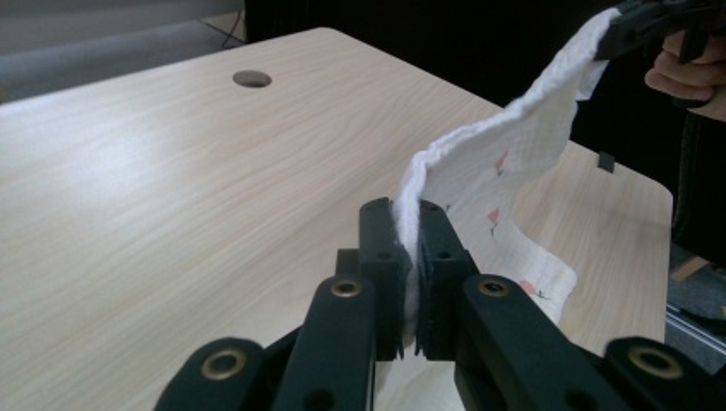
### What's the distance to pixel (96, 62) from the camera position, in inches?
That's 65.6 inches.

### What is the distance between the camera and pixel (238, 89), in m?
Roughly 0.461 metres.

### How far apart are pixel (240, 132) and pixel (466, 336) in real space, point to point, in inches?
~14.8 inches

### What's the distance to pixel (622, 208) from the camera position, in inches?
Around 17.0 inches.

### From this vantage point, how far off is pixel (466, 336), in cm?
Approximately 7.2 centimetres.

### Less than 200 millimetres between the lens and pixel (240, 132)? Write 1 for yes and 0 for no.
0

